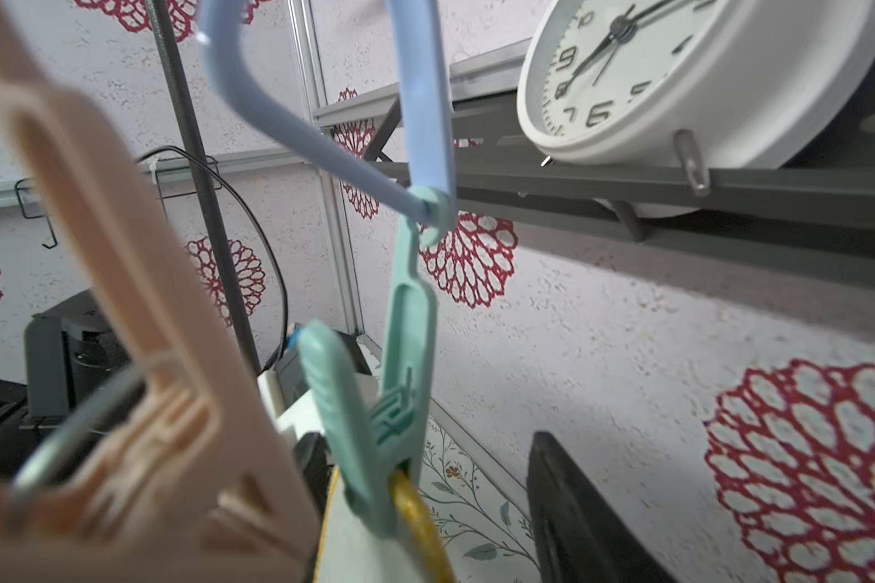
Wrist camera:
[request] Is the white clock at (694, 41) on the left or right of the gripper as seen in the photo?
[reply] From the hand's current position, the white clock at (694, 41) is to the right.
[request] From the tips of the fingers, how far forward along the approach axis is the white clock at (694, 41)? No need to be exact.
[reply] The forward distance from the fingertips along the gripper's axis to the white clock at (694, 41) is 5 cm.
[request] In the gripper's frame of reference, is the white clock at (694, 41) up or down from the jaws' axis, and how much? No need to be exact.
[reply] To line the gripper up with the white clock at (694, 41) in its own frame, it must move 9 cm up.
